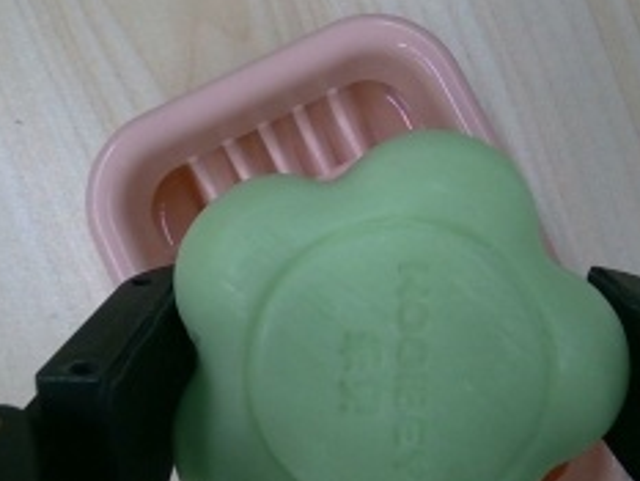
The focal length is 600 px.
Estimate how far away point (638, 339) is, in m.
0.08
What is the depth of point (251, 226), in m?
0.07
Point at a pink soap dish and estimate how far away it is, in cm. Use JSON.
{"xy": [363, 83], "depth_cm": 13.0}
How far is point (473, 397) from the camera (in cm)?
6.7
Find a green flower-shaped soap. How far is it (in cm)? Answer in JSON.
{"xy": [413, 375], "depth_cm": 6.6}
